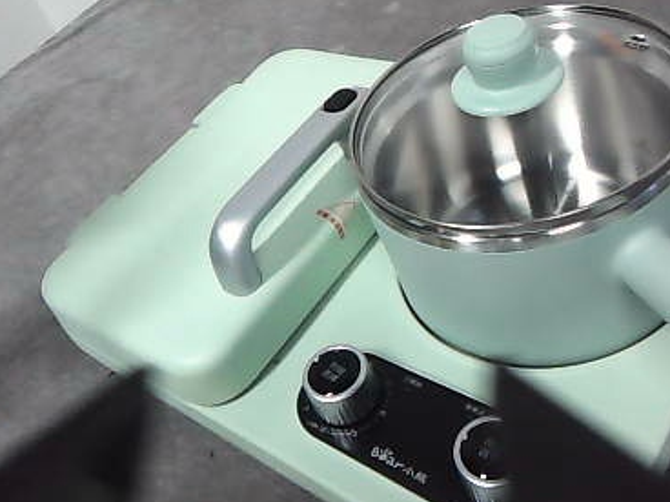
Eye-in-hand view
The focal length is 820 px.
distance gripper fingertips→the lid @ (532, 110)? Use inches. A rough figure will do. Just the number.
10

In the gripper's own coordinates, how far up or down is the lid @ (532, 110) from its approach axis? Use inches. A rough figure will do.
down by 1

